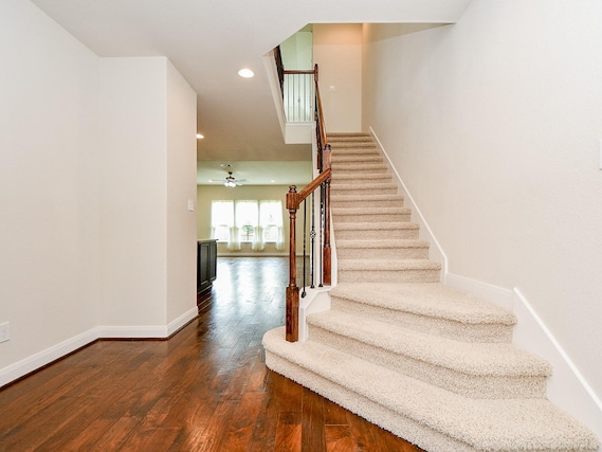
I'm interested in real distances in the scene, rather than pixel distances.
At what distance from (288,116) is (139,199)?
413 centimetres

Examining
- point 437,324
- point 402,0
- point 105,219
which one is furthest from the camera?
point 105,219

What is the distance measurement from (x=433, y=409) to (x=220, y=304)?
3208 mm

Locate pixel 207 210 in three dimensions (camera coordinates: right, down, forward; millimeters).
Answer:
(-3445, -585, 11654)

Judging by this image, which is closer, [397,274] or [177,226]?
[397,274]

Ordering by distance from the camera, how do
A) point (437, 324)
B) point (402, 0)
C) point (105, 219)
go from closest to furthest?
point (437, 324) < point (402, 0) < point (105, 219)

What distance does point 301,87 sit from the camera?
21.8ft

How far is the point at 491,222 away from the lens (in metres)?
2.03

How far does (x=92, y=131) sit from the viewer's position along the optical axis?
2.81 m

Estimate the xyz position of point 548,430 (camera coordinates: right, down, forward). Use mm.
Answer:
(1014, 836, 1279)

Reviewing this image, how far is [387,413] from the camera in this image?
5.04ft

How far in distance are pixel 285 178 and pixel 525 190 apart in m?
8.91

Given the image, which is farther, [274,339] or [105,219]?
[105,219]

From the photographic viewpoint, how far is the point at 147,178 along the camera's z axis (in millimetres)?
2891

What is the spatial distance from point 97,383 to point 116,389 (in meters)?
0.18

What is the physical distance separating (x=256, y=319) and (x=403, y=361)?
78.2 inches

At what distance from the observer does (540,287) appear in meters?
1.62

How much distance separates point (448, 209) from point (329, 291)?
1.20 meters

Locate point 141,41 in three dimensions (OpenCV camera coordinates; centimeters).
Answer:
(-135, -155, 266)

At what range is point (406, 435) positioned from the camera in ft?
4.81

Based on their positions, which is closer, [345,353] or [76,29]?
[345,353]

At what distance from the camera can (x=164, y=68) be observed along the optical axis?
2919 mm

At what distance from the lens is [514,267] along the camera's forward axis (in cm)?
181
